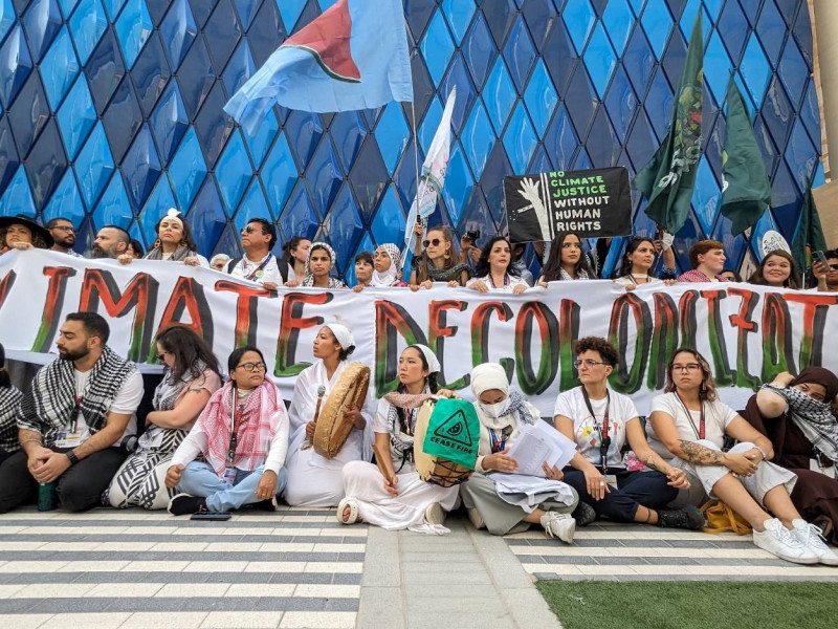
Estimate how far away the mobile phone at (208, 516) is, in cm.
344.4
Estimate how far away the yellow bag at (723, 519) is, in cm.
352.9
